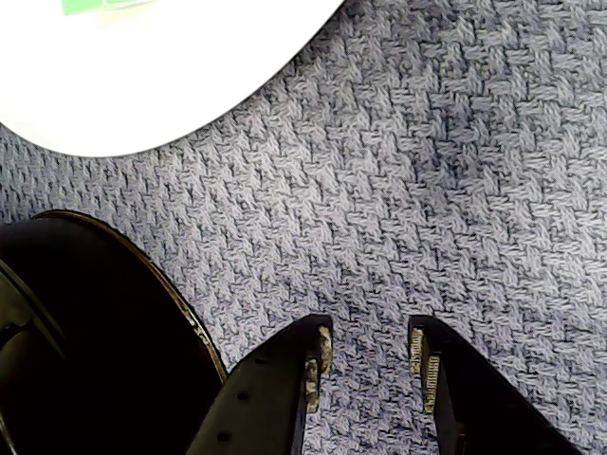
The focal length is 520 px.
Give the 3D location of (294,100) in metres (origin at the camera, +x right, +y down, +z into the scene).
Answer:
(-0.013, -0.035, 0.144)

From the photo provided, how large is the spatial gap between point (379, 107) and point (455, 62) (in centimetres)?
2.4

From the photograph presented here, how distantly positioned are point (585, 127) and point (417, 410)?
0.102 metres

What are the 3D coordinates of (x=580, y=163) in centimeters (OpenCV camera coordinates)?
(5.8, -1.5, 11.4)

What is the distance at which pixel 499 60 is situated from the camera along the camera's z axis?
0.116 metres

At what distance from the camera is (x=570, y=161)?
115 millimetres

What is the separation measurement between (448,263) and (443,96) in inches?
1.76

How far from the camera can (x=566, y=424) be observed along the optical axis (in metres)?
0.134

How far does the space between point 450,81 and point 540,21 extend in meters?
0.029

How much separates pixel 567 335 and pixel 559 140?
0.174 ft

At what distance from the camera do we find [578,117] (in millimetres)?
111

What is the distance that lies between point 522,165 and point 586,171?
17 millimetres

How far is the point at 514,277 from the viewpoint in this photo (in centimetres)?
13.1

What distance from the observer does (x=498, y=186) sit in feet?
0.414

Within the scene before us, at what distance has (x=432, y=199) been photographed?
135 millimetres

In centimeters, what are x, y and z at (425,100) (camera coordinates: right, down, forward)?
(2.1, -3.1, 12.7)

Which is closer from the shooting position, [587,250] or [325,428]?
[587,250]

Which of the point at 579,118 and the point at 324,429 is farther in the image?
the point at 324,429

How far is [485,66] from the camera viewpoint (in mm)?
118

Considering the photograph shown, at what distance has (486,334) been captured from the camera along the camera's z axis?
0.459ft
